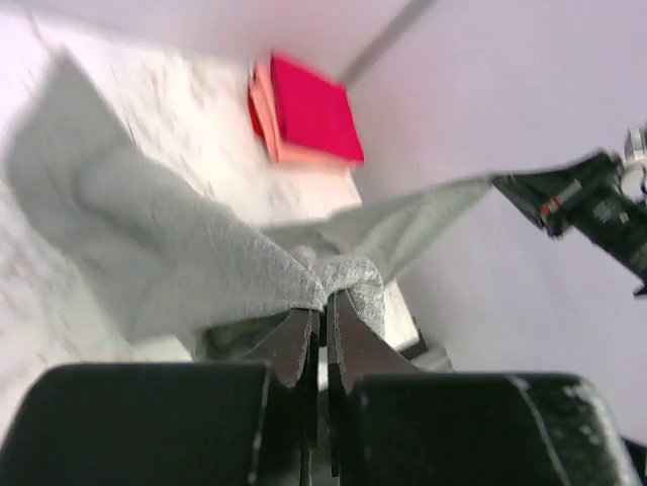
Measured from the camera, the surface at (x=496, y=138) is 31.8 inches away.
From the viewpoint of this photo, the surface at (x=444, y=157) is 35.0 inches away.
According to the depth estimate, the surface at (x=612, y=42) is 26.1 inches from the camera.
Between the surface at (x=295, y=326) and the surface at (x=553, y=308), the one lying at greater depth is the surface at (x=553, y=308).
